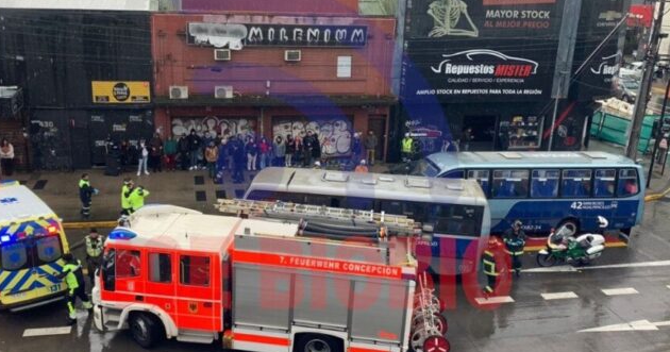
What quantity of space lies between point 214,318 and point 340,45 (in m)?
15.1

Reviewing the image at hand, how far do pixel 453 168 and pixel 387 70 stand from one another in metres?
8.42

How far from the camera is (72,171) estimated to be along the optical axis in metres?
23.4

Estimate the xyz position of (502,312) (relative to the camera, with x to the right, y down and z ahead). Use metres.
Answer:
(3.99, 3.25, 14.83)

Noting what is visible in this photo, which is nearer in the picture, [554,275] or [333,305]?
[333,305]

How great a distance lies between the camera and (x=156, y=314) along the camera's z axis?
39.0 ft

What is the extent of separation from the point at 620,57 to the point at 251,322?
23146 millimetres

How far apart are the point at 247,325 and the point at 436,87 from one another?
16747 millimetres

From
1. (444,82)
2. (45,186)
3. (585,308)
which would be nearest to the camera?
(585,308)

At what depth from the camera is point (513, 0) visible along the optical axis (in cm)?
2564

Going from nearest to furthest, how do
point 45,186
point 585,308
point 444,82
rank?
point 585,308, point 45,186, point 444,82

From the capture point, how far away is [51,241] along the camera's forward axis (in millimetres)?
13174

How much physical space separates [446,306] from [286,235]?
202 inches

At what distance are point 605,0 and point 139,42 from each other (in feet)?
63.6

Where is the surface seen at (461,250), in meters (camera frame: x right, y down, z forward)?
(3.18, 1.88, 15.65)

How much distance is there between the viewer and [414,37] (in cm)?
2511

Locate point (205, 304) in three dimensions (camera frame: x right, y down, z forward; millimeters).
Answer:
(-2476, 2465, 11688)

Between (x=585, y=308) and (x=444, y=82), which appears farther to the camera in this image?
(x=444, y=82)

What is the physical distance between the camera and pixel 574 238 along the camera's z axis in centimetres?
1775

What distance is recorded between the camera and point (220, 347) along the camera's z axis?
12.6m

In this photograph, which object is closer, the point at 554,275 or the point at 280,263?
the point at 280,263

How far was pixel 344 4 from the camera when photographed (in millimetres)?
24229

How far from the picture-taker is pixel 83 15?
2187 cm
